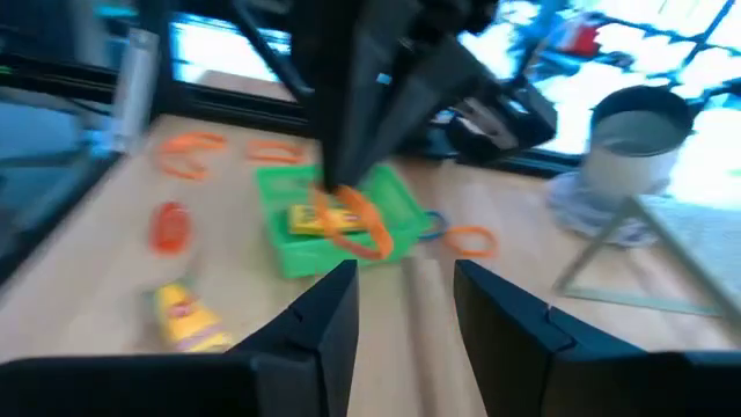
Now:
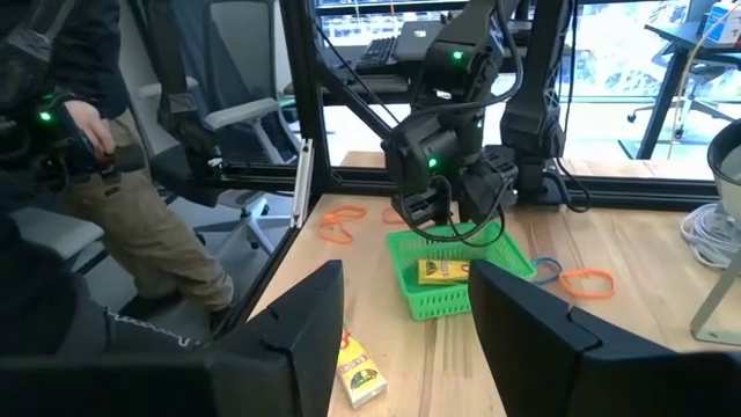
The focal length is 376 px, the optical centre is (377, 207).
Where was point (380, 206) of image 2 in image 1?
[243, 138]
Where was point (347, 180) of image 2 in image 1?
[202, 101]
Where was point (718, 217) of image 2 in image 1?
[576, 184]
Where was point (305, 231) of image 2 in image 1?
[135, 158]
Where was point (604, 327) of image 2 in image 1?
on the gripper
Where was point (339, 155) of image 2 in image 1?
[194, 72]
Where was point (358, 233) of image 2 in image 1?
[212, 167]
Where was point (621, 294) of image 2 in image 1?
[500, 252]
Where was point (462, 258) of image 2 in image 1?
[347, 206]
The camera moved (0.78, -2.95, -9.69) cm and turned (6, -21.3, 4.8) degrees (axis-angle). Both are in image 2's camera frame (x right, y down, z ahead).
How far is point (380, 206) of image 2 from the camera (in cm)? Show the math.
In image 1: (243, 138)
Lens distortion: small
With the camera's turn undone = (243, 138) rotated by (-6, 21.3, -4.8) degrees = (385, 186)
Disparity in y = 186 - 206 = -20 px
Pixels from centre = 186 - 207 = -21 px
Depth = (focal length * move down - pixels from centre * move ahead) / disparity = (376 * (-2.95) - (-21) * (-9.69)) / (-20) = (-1109.2 - 203.49) / (-20) = -1312.69 / (-20) = 65.6 cm
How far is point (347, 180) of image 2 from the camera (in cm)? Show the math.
In image 1: (202, 101)
Lens distortion: small
With the camera's turn undone = (202, 101) rotated by (-6, 21.3, -4.8) degrees = (349, 158)
Disparity in y = 158 - 180 = -22 px
Pixels from centre = 158 - 207 = -49 px
Depth = (focal length * move down - pixels from centre * move ahead) / disparity = (376 * (-2.95) - (-49) * (-9.69)) / (-22) = (-1109.2 - 474.81) / (-22) = -1584.01 / (-22) = 72.0 cm
